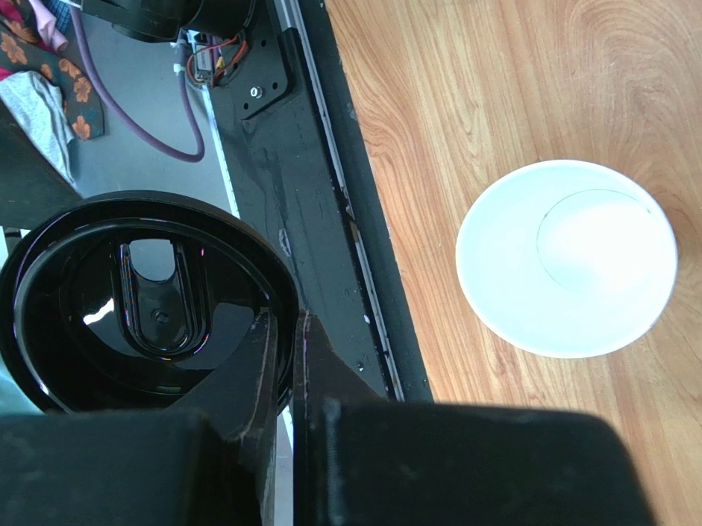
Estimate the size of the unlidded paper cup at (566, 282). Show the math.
Physical size ≈ 8.8 cm
Opposite edges: (566, 160), (566, 357)
Size in the image = 357 - 160 = 197 px
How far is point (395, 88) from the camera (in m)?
0.355
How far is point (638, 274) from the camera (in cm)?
26.6
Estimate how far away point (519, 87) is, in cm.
29.7
